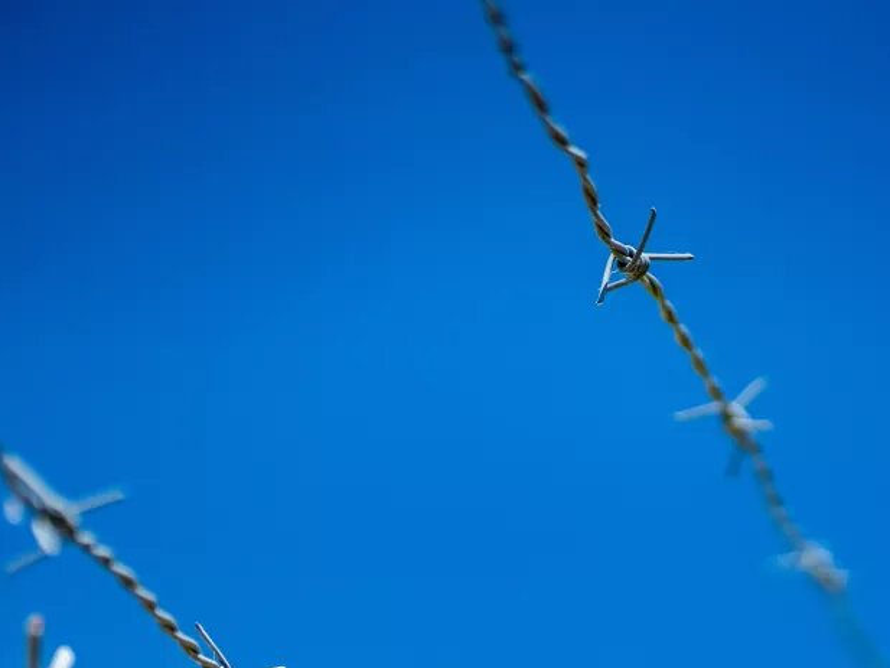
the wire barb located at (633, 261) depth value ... 21.1 in
